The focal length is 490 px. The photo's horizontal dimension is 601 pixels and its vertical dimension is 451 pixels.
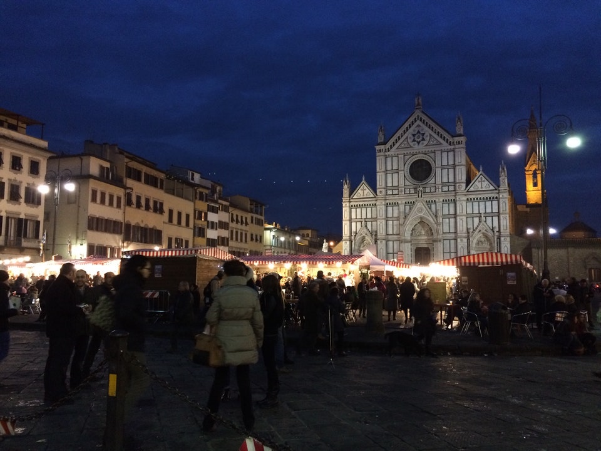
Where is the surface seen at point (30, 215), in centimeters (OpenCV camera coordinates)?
(-1840, -66, 3372)

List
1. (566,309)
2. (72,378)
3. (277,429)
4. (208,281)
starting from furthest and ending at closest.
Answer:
(208,281), (566,309), (72,378), (277,429)

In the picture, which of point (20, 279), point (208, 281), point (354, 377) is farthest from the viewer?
point (20, 279)

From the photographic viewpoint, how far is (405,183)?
54.2m

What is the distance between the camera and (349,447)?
4355 mm

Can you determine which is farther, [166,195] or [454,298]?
[166,195]

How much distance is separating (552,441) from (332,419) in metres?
2.11

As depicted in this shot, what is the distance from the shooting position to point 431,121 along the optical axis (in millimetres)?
53562

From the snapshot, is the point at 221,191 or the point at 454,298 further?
the point at 221,191

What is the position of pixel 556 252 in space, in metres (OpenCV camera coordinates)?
(24.03, 2.56, 46.41)

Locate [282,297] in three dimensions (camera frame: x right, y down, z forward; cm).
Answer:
(-25, 99, 675)

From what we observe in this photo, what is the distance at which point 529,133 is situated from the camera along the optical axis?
216 ft

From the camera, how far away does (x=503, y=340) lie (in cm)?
1142

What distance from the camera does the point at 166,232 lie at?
147ft

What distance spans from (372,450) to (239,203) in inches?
2218

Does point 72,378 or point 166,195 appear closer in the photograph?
point 72,378

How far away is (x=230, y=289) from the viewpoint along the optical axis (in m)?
4.59

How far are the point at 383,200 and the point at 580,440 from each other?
166 ft

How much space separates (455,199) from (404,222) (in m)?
5.80

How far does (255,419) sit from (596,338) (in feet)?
32.8

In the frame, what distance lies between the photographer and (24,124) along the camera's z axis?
34000 millimetres

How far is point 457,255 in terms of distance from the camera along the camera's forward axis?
50.7 m

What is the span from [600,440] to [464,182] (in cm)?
4977
